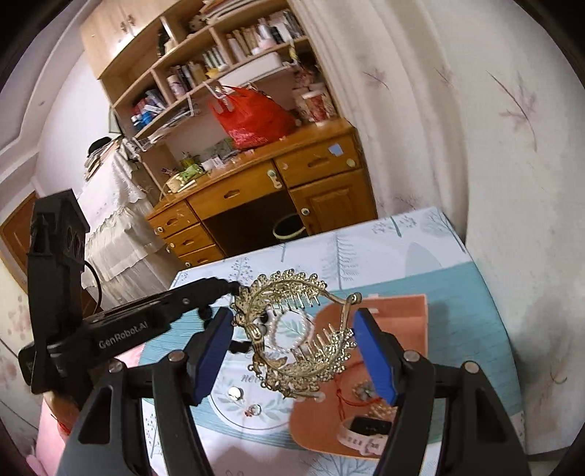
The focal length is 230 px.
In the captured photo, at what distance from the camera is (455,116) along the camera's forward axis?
0.243 meters

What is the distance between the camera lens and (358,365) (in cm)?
23.7

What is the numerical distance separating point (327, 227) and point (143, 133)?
1245mm

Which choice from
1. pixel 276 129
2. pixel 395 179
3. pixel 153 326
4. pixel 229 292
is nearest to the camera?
pixel 153 326

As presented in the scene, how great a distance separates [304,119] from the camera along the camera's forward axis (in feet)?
3.624

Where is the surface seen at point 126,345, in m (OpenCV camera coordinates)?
(-0.088, 0.049, 0.086)

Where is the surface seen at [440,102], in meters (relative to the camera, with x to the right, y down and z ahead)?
(0.237, -0.241, 0.241)

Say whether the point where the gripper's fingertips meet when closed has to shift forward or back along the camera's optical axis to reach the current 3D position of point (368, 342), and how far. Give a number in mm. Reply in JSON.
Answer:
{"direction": "back", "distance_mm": 37}

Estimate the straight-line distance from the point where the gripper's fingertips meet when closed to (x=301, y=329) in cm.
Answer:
19.9

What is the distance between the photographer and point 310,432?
178mm

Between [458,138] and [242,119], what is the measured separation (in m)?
0.886

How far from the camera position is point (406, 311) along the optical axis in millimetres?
245

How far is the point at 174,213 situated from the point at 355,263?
1.068m

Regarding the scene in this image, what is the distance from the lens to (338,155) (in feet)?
2.766

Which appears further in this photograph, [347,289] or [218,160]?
[218,160]

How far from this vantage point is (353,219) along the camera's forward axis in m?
1.044

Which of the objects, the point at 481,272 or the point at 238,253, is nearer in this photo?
the point at 481,272

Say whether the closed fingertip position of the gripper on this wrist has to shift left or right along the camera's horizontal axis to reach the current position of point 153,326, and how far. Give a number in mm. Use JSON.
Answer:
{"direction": "left", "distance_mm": 79}

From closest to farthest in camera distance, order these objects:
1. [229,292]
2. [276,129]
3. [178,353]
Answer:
1. [178,353]
2. [229,292]
3. [276,129]

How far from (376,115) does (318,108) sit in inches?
22.18

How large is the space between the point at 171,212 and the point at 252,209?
0.555 metres

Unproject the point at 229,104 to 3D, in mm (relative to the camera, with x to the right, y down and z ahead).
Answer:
(-310, -718, 885)

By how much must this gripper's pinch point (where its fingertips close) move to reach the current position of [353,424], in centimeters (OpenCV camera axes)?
(6.1, 14.3, 4.8)

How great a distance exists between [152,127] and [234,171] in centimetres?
71.8

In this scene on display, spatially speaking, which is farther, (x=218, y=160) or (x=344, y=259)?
(x=218, y=160)

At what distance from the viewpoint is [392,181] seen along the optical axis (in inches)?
22.11

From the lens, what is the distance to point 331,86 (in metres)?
0.852
